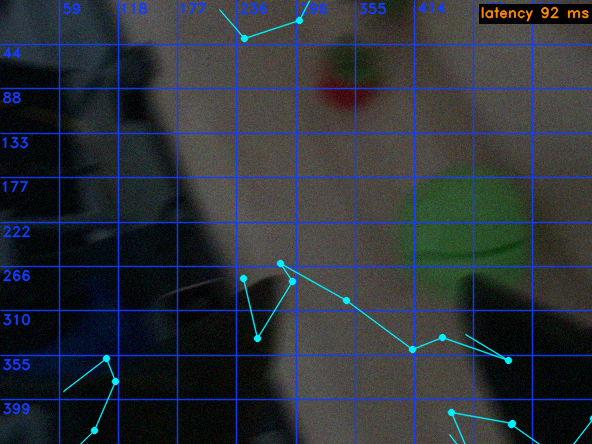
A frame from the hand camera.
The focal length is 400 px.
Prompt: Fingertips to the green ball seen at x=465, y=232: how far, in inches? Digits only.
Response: 2

